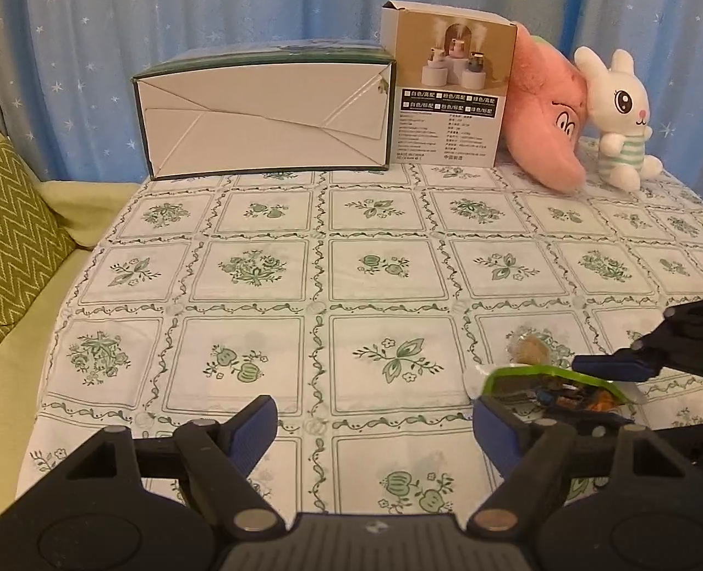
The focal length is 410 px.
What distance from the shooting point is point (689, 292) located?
11.94 inches

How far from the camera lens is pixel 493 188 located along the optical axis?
0.423 meters

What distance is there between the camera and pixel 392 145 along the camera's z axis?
1.472 ft

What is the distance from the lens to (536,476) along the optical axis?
69 mm

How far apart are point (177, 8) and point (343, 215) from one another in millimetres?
652

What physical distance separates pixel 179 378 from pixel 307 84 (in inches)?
11.84

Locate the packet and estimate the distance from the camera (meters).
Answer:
(546, 392), 0.203 meters

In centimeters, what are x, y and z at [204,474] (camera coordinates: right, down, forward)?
(-3.0, 3.7, 7.3)

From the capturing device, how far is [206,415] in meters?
0.217

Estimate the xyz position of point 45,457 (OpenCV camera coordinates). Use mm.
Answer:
(-187, 100, 181)

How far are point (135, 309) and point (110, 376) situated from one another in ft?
0.198

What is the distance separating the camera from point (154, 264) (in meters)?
0.312

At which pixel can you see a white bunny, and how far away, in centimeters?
[623,120], 39.5 centimeters

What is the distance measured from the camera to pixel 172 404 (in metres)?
0.221

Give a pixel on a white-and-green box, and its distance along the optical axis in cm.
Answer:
(265, 115), 39.4 cm

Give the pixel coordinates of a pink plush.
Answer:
(549, 120)

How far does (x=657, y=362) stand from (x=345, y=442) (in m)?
0.181

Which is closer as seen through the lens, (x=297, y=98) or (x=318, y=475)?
(x=318, y=475)

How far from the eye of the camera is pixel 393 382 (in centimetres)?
23.8

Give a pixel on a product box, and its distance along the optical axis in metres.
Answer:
[447,87], 0.403 metres

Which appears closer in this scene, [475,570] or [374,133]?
[475,570]

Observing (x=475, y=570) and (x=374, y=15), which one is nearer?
(x=475, y=570)
